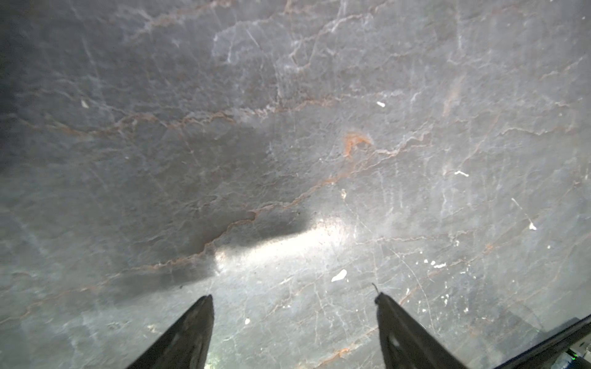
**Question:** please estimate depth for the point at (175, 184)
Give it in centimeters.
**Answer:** 9.3 cm.

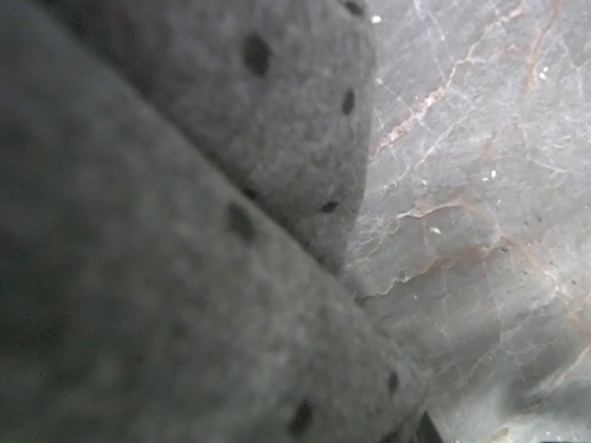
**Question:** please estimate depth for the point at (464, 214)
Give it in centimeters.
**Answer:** 10.5 cm.

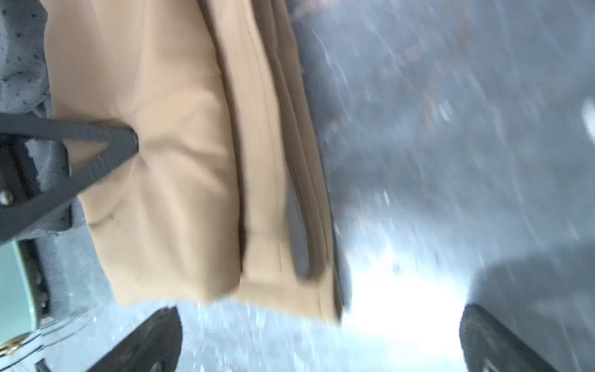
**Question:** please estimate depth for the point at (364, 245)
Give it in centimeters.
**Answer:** 12.3 cm.

